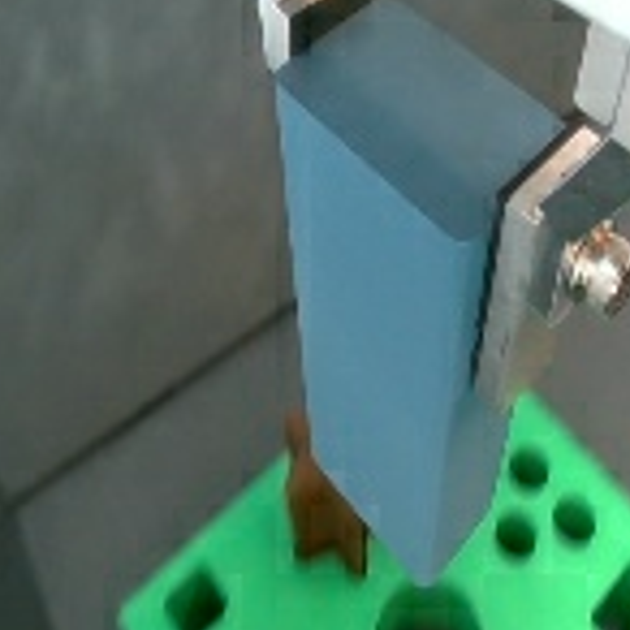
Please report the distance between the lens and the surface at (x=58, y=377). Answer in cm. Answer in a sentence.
From where the picture was taken, the surface at (x=58, y=377) is about 44.0 cm away.
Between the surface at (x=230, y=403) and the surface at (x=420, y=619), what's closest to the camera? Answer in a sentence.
Of the surface at (x=230, y=403) and the surface at (x=420, y=619), the camera is closer to the surface at (x=420, y=619).
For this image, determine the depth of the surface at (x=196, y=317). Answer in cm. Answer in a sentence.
The surface at (x=196, y=317) sits 46.8 cm from the camera.
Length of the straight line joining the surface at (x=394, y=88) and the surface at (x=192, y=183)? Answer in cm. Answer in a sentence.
Measured in 3D, the distance from the surface at (x=394, y=88) to the surface at (x=192, y=183) is 34.4 cm.
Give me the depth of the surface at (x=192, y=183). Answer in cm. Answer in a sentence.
The estimated depth of the surface at (x=192, y=183) from the camera is 46.4 cm.
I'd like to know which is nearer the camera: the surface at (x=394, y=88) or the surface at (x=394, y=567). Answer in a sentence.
Of the surface at (x=394, y=88) and the surface at (x=394, y=567), the camera is closer to the surface at (x=394, y=88).
